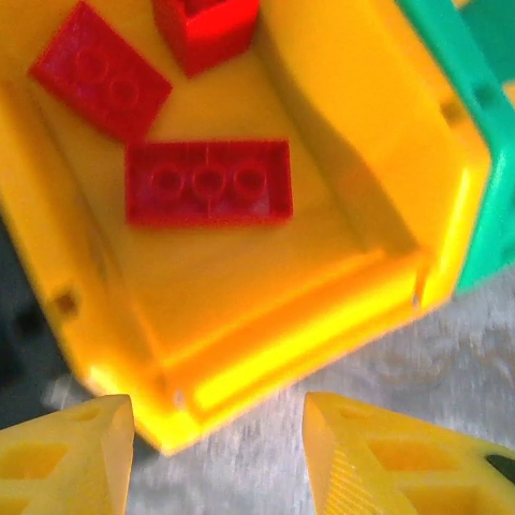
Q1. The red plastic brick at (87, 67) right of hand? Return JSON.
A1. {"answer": false}

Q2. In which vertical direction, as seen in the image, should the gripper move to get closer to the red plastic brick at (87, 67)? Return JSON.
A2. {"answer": "up"}

